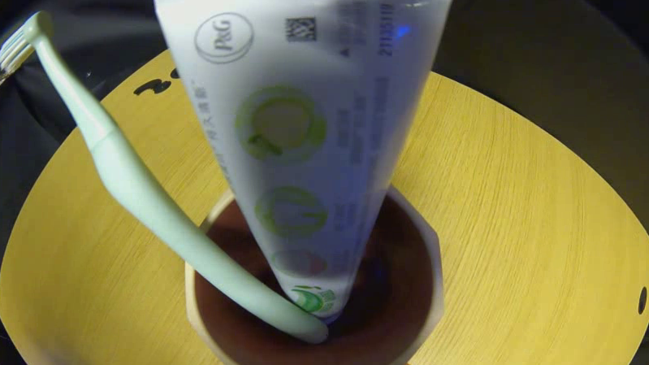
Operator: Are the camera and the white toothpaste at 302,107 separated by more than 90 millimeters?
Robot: No.
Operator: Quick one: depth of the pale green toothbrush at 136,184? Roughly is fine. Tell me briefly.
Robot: 56 millimeters.
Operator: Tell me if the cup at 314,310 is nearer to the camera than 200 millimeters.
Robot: Yes.
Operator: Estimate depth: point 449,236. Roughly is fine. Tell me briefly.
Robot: Roughly 184 millimeters from the viewpoint.
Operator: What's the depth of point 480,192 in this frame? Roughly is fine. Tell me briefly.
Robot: It's 204 millimeters away.
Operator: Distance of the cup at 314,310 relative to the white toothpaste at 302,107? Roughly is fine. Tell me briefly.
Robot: About 87 millimeters.
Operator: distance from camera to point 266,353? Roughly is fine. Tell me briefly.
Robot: 75 millimeters, roughly.
